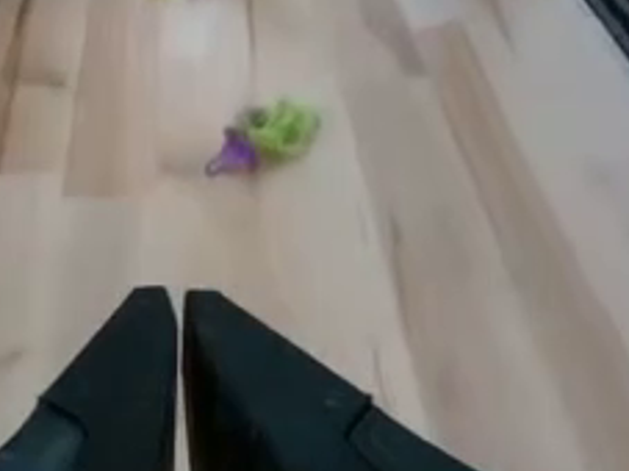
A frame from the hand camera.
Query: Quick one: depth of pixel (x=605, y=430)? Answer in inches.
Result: 13 in.
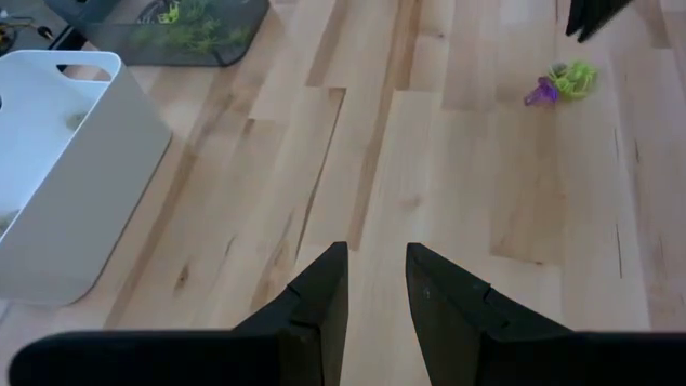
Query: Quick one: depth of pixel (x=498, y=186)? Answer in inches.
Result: 10 in.
